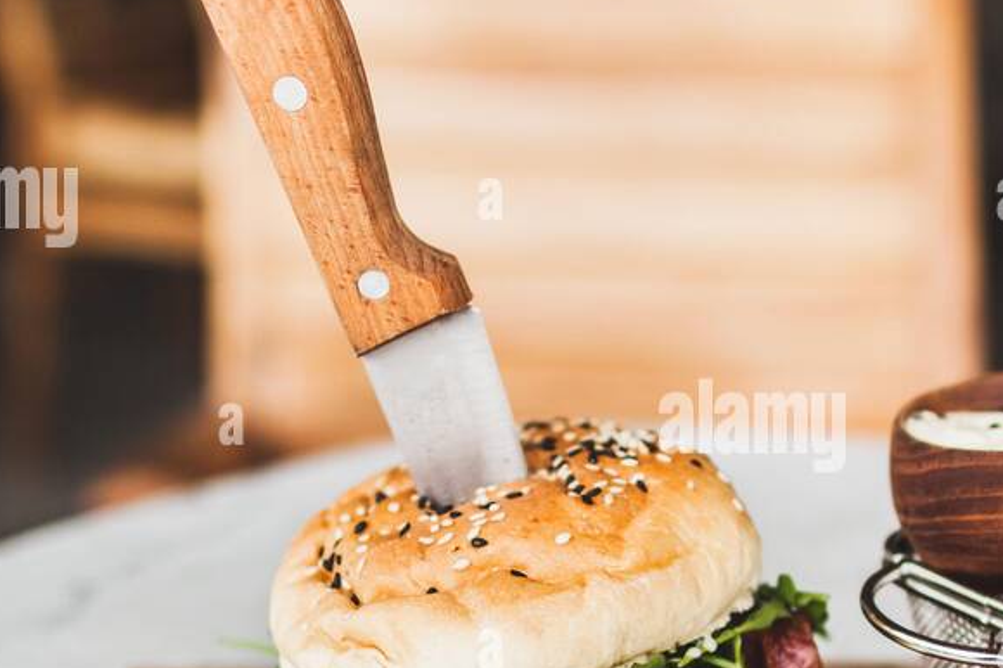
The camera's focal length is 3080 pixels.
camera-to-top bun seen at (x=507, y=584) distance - 62.0 cm.
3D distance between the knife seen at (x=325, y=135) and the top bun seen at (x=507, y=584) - 10.0 cm.
